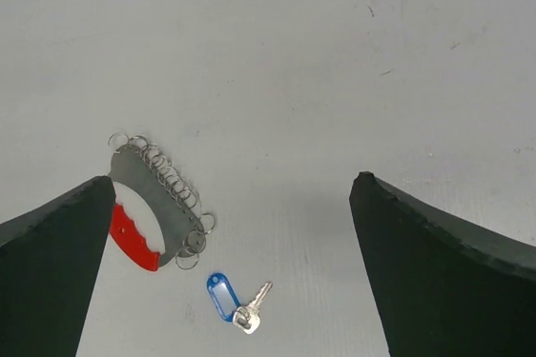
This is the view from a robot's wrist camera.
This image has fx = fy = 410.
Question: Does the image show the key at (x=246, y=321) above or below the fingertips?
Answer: below

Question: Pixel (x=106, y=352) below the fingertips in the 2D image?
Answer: yes

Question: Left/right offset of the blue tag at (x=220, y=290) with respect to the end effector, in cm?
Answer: left: 1.2 cm

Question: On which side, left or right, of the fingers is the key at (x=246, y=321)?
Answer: right

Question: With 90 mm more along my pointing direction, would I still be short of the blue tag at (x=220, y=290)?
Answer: no

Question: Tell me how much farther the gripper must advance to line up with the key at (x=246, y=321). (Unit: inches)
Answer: approximately 1.2 in

